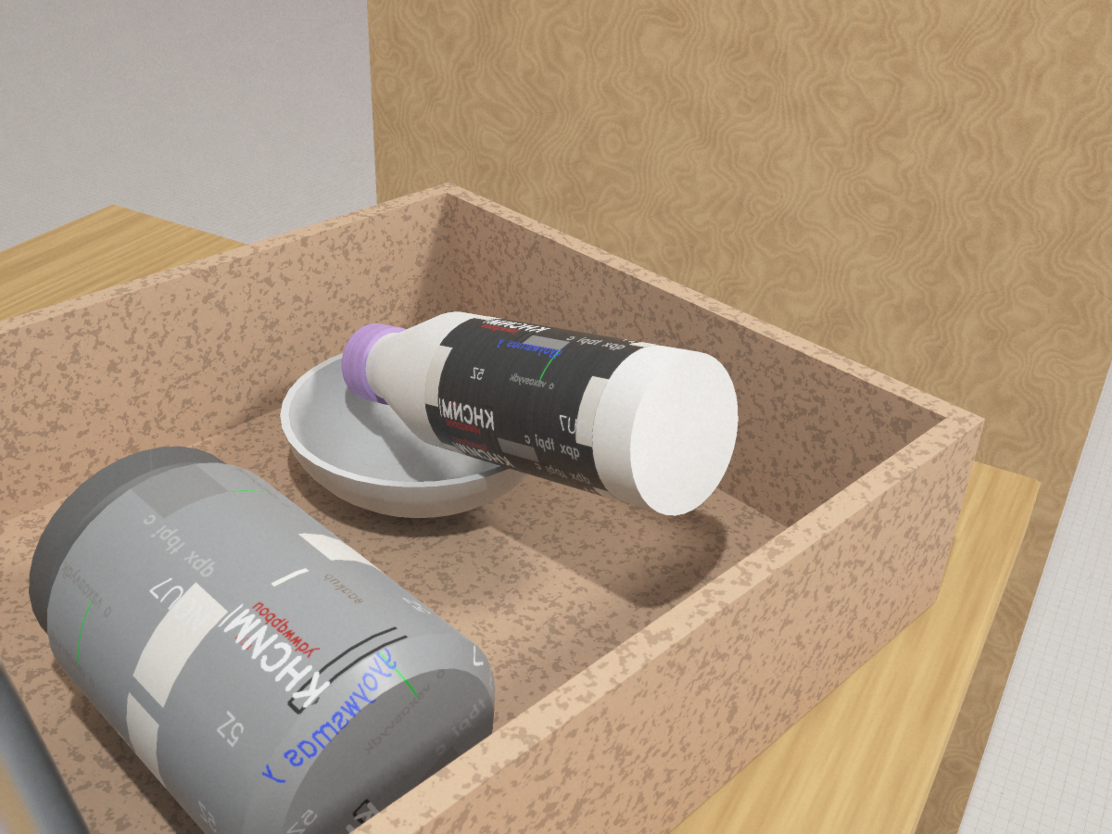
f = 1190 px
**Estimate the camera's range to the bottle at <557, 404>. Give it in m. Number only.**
0.358

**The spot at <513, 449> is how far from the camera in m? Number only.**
0.377

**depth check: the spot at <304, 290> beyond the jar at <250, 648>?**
yep

